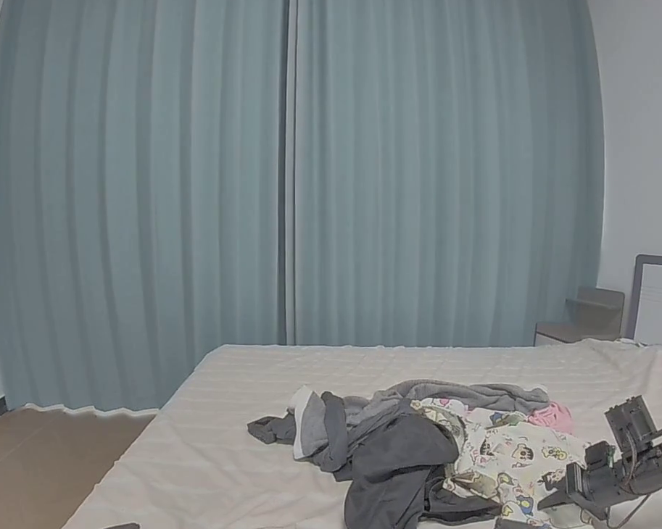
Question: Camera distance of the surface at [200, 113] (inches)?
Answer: Roughly 64.2 inches from the viewpoint.

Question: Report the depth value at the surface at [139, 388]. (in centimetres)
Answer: About 164.7 centimetres.

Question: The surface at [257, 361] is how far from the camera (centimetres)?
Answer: Its depth is about 122.8 centimetres.

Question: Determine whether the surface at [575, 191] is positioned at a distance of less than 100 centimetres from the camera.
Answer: no

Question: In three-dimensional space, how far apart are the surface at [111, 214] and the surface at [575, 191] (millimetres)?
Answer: I get 2352 millimetres.

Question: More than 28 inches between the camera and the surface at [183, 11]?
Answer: yes

